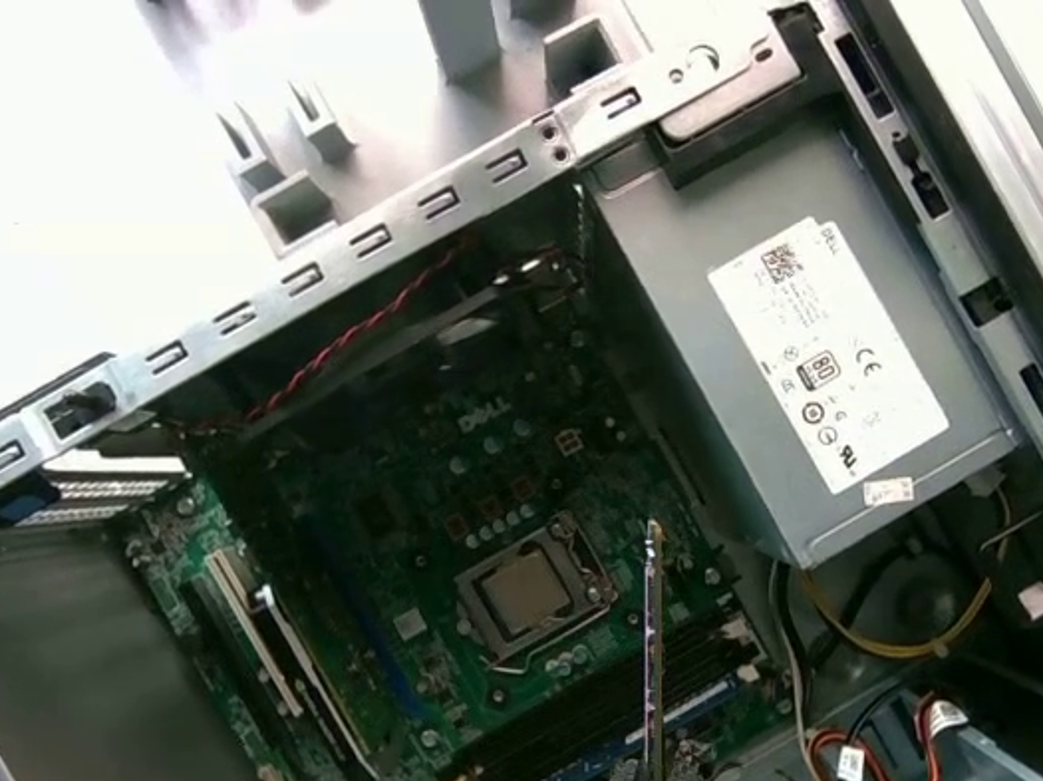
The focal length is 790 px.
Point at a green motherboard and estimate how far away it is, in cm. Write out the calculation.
Position in the image: (400, 591)
Edge pixels: (226, 716), (682, 490)
Size in the image = sqrt((682 - 226)^2 + (716 - 490)^2) = 509 px
Real size ≈ 24.4 cm
Distance = focal length * real size / size in the image = 790 * 24.4 / 509 = 37.9 cm
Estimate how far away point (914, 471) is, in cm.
24.1
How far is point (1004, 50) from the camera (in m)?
0.40
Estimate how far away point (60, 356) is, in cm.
38.6
